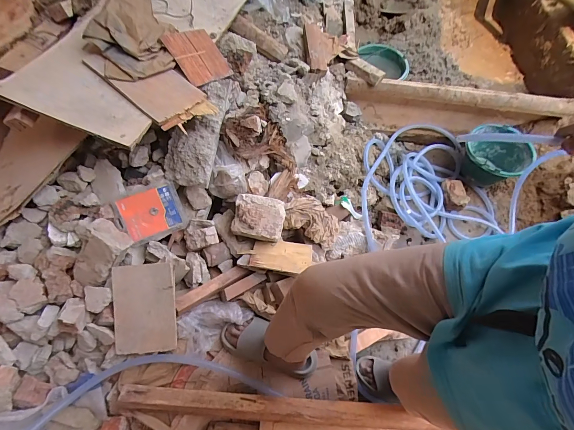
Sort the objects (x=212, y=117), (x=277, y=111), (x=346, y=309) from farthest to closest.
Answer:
(x=277, y=111)
(x=212, y=117)
(x=346, y=309)

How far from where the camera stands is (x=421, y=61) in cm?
159.1

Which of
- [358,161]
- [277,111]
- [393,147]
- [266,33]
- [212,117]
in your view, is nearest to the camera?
[212,117]

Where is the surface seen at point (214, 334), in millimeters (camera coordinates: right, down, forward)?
(-201, 335, 879)

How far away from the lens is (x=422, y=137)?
59.16 inches

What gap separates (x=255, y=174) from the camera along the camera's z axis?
1005mm

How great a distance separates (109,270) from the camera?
80.9cm

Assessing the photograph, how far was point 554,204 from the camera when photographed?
126.8cm

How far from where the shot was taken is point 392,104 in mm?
1345

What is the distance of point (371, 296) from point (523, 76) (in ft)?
6.384

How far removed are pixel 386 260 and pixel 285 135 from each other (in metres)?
0.675

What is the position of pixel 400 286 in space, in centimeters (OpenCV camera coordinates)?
(16.5, 10.4, 45.9)

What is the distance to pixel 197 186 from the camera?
0.880 metres

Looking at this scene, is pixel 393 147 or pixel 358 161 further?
pixel 393 147

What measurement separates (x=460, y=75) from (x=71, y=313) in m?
1.887

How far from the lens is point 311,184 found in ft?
3.676

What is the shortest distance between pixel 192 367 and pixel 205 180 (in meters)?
0.502

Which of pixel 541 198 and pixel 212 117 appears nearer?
pixel 212 117

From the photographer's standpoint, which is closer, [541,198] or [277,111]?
[277,111]

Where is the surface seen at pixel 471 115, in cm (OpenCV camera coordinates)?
(81.1, -43.8, 138.2)

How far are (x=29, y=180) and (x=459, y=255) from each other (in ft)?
3.132

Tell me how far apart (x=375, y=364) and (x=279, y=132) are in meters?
0.829

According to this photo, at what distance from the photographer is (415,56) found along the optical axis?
1.592m
